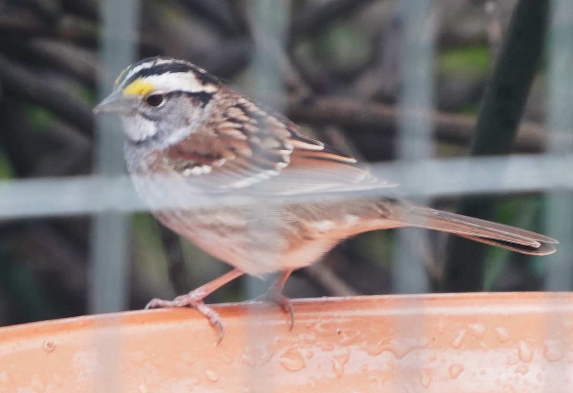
the depth at the spot at pixel (80, 1)?
56 cm.

How far does the spot at pixel (41, 44) sit from the bird at (255, 166)?
19 cm.

delta depth the spot at pixel (50, 279) vs the bird at (255, 166)?
19 cm.

I'd like the distance from the camera to the spot at pixel (75, 18).
56 cm.

Please verify whether the lens is less than 20 cm from the spot at pixel (41, 44).
No.

